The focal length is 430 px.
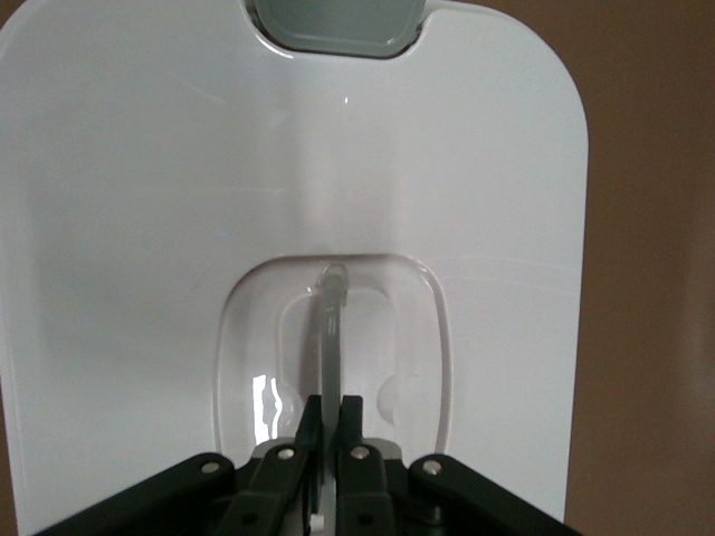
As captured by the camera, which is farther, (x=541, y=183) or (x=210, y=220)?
(x=541, y=183)

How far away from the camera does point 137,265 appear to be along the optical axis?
7.17 inches

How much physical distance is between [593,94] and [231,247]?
13.71 inches

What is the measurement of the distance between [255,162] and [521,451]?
192mm

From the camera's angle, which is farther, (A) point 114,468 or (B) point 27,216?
(A) point 114,468

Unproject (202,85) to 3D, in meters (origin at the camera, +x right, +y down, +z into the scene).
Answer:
(-0.064, -0.076, 0.174)

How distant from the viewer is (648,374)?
0.419 meters

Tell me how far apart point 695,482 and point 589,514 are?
123 mm

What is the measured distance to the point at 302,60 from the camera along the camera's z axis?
6.98 inches

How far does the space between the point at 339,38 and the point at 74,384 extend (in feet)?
0.611

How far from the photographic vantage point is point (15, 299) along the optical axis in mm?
177

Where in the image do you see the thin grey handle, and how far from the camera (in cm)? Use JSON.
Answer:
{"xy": [332, 324], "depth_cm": 17.8}

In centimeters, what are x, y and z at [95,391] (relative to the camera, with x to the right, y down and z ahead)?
(-11.6, 5.2, 18.8)

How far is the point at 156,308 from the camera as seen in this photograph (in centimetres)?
18.7

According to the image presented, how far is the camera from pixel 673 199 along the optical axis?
0.400 metres

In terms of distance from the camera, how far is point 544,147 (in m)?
0.202

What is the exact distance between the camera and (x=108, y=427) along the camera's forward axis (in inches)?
7.52
